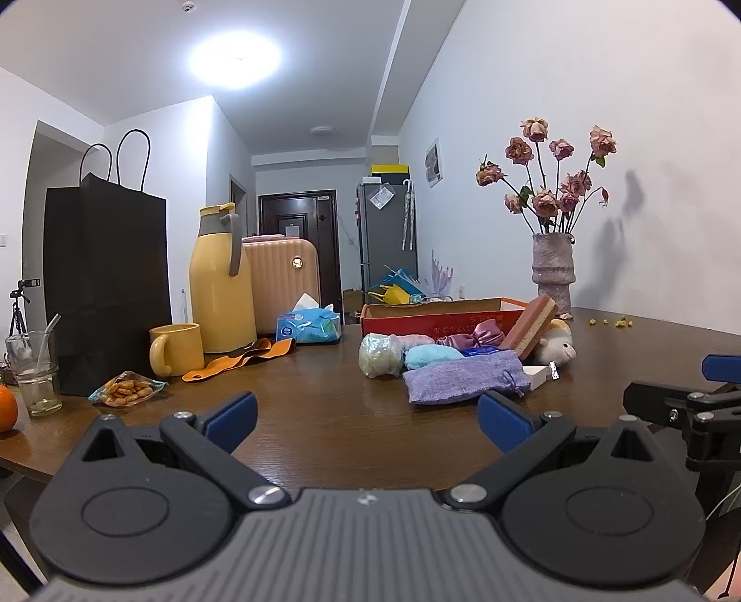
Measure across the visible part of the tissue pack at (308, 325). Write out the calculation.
Actual size ~ 13.3 cm
Endpoints: (276, 327), (340, 324)
Size in the image = sqrt((340 - 276)**2 + (327 - 324)**2) = 64 px
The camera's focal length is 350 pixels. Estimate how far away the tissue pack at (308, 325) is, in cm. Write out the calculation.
Distance from the camera = focal length * actual size / size in the image = 350 * 13.3 / 64 = 72.7 cm
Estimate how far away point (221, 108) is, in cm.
289.5
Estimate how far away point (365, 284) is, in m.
3.458
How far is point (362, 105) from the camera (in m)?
3.241
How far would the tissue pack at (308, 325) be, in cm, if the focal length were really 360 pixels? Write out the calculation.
Distance from the camera = focal length * actual size / size in the image = 360 * 13.3 / 64 = 74.8 cm
